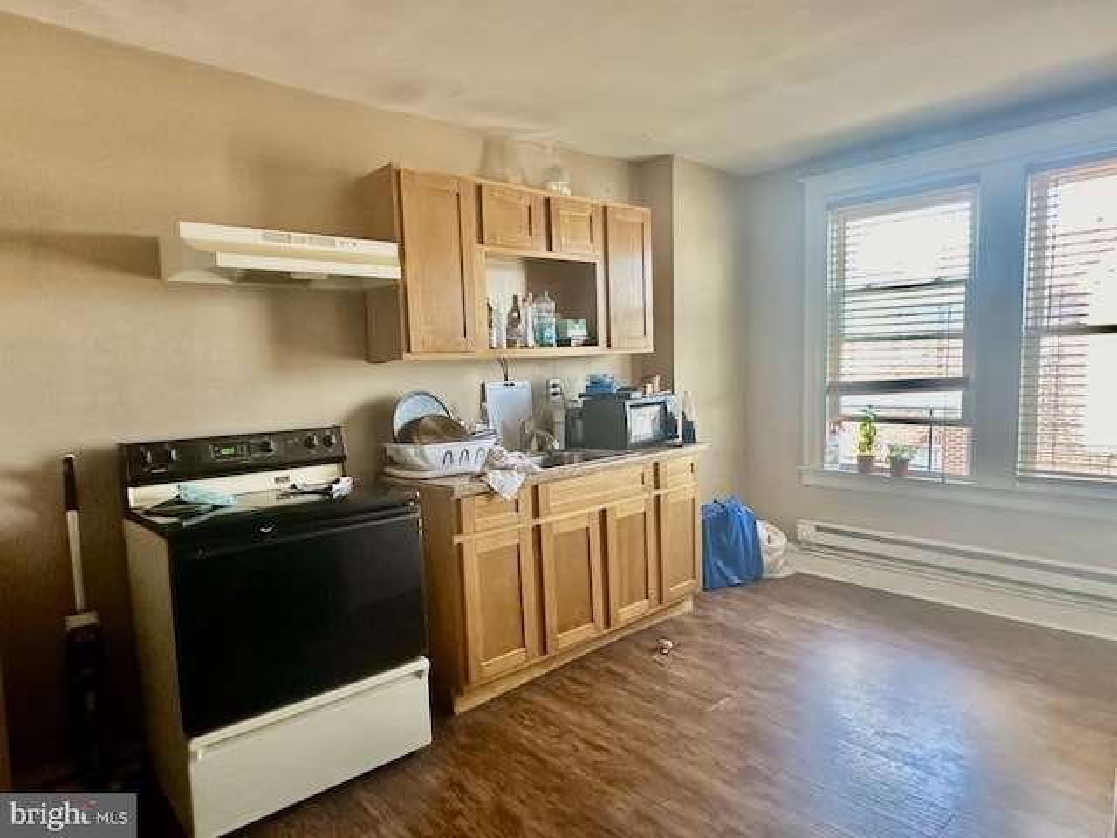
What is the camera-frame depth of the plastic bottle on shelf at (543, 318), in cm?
328.7
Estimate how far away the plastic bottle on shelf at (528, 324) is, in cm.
325.7
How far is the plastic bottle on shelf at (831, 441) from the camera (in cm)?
408.2
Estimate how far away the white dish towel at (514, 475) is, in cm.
267.4
